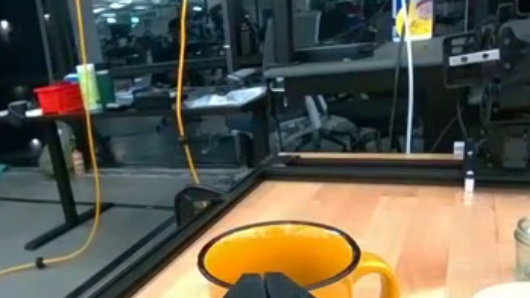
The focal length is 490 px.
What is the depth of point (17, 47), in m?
4.081
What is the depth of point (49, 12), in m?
3.746
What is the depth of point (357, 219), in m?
0.627
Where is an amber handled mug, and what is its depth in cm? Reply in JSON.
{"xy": [307, 251], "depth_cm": 37.9}
